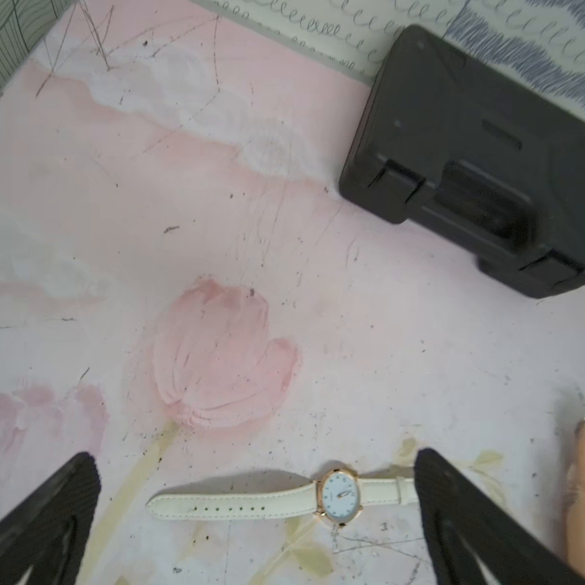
[request] How far do the fingertips need to slide left or right to match up with the watch in meters? No need to be exact.
[reply] 0.06 meters to the right
[request] How far forward of the tool tip is the pale cream strap at x=296, y=502, along the tool axis in meters? No need to be exact.
[reply] 0.08 meters
[request] The gripper should point straight at the black case at x=468, y=157. How far must it move in each in-plane direction in meters? No need to be exact.
[reply] 0.18 meters to the right, 0.05 meters up
[request] From the fingertips, how far forward (along the gripper axis) is the black case at x=468, y=157 in meters? No need to be exact.
[reply] 0.24 meters
[request] Is the pale cream strap at x=296, y=502 rightward of where the gripper currently is? (yes/no)
[reply] yes
